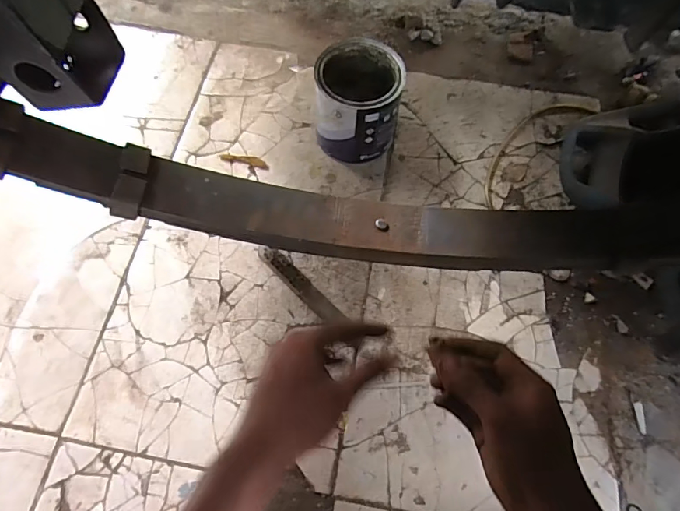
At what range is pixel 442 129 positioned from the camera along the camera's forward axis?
2.789 feet

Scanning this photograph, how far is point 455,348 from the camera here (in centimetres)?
35.9

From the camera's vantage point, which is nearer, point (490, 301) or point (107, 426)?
point (107, 426)

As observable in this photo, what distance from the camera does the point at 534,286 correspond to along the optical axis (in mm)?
743

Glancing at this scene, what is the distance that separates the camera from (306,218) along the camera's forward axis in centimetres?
48.7

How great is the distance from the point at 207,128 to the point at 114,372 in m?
0.468

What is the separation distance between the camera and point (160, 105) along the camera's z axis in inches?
33.76

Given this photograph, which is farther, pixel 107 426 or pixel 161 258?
pixel 161 258

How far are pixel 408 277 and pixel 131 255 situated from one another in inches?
18.58

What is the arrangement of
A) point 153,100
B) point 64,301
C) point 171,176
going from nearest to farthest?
1. point 171,176
2. point 64,301
3. point 153,100

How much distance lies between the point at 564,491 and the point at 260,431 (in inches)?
8.24

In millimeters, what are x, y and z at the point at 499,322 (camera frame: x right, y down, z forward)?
(261, 111, 716)

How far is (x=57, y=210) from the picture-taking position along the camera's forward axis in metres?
0.760

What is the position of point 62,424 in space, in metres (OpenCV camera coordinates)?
(-0.407, 0.248, 0.639)

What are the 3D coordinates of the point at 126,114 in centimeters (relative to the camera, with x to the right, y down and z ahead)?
(-40.8, -26.8, 83.1)

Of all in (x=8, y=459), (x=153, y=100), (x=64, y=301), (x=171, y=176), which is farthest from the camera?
(x=153, y=100)

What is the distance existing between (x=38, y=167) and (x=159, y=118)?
49.2 cm

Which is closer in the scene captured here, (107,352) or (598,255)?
(598,255)

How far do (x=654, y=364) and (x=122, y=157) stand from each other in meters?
0.812

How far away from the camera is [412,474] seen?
618mm

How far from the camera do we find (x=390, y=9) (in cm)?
96.2

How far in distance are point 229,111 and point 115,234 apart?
322 millimetres

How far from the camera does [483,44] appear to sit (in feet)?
3.038
